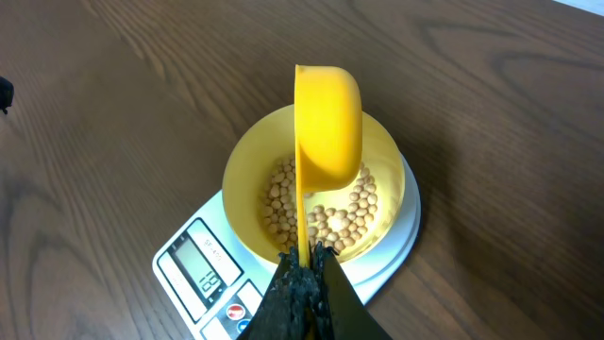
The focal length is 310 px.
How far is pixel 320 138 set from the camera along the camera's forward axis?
0.415 ft

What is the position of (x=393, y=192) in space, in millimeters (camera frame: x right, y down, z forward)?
(61, 15, 199)

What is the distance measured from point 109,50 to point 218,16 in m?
0.169

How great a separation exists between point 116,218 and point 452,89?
0.364m

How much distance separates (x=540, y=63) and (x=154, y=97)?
425 millimetres

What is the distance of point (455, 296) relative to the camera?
22.5 cm

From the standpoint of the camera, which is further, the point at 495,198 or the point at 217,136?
the point at 217,136

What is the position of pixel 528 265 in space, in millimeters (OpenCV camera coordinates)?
(170, 72, 225)

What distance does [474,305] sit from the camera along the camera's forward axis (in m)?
0.220

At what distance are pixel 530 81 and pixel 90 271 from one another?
1.510 ft

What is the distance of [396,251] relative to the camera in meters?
0.214

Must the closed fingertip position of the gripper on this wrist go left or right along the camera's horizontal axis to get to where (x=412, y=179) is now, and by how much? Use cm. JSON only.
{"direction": "right", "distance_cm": 8.9}

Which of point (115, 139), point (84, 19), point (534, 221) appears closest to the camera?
point (534, 221)

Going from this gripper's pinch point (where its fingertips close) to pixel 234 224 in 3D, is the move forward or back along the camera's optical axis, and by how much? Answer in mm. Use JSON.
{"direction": "forward", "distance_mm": 102}

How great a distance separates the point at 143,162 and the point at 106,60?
20.2cm

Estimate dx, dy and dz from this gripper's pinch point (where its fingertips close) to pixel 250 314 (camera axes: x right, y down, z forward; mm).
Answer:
(-36, 74, 133)

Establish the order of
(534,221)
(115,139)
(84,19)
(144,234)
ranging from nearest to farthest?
(534,221) → (144,234) → (115,139) → (84,19)

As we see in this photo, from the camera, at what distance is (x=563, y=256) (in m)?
0.223

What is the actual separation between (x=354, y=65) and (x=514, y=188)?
19.7 centimetres

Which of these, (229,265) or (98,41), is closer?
(229,265)

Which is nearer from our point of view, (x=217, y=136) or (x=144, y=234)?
(x=144, y=234)

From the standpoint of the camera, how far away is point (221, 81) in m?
0.369

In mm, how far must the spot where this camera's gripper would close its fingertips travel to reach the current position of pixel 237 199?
129

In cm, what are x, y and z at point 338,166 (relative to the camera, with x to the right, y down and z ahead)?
(1.7, -0.1, 13.2)

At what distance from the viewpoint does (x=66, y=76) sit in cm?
43.2

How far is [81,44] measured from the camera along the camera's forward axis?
1.509 ft

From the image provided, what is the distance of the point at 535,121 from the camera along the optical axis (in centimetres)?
27.3
